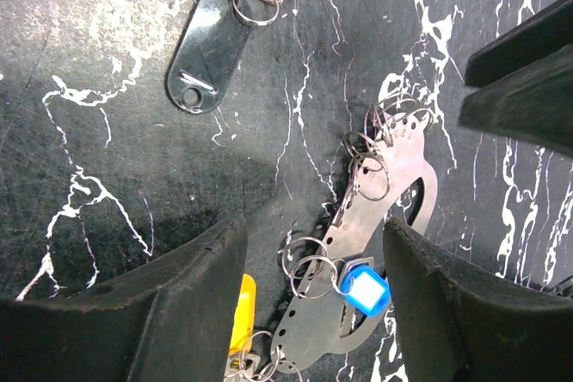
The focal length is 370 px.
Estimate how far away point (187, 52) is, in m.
0.133
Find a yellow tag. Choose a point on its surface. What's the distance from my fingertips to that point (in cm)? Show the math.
Where the fingertips would meet: pixel (313, 223), depth ≈ 14.9 cm
Yellow tag: pixel (243, 323), depth ≈ 16.7 cm
Forward = object depth - fingertip depth = 16.7 - 14.9 = 1.8 cm
Right of the fingertips ≈ -3.2 cm
Down from the fingertips ≈ 4.8 cm
Distance = sqrt(forward^2 + right^2 + down^2) = sqrt(1.8^2 + (-3.2)^2 + 4.8^2) = 6.0 cm
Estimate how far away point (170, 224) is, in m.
0.145
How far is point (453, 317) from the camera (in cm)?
7.2
